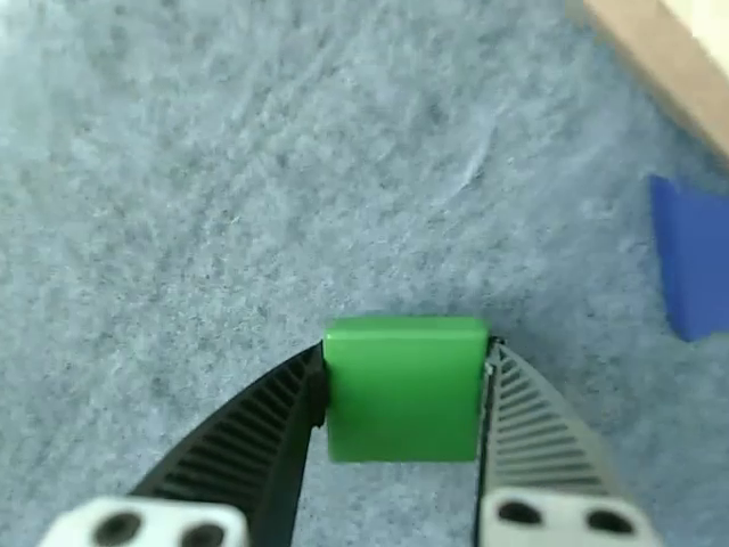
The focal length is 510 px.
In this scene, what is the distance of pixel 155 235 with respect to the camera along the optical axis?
4.88 inches

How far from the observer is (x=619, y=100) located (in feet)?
0.37

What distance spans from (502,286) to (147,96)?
9.4 centimetres

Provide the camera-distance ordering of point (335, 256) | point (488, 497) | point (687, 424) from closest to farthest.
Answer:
point (488, 497) < point (335, 256) < point (687, 424)

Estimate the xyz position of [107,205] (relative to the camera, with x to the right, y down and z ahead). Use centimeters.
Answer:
(-5.9, -1.6, 12.0)

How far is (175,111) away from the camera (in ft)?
0.36

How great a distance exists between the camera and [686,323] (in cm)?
13.2

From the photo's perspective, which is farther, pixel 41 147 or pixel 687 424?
pixel 687 424

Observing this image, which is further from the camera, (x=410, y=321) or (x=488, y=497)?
(x=410, y=321)

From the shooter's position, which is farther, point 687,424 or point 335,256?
point 687,424

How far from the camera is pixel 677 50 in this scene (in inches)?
3.97

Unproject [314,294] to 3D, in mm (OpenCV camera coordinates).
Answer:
(-12, 5, 132)

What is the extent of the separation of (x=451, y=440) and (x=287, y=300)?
54 mm

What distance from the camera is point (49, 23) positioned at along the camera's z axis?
4.04 inches

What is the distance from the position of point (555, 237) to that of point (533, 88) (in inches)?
1.43

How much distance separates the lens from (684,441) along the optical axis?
0.513ft

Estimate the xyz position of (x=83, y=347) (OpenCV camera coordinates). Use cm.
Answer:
(-7.4, 1.9, 13.8)

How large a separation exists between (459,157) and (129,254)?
82 mm

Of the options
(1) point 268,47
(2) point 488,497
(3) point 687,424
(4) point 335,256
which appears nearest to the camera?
(2) point 488,497

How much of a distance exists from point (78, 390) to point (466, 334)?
0.354ft

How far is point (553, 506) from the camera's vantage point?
0.07m

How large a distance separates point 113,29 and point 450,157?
0.245 ft

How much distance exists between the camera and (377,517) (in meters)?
0.17
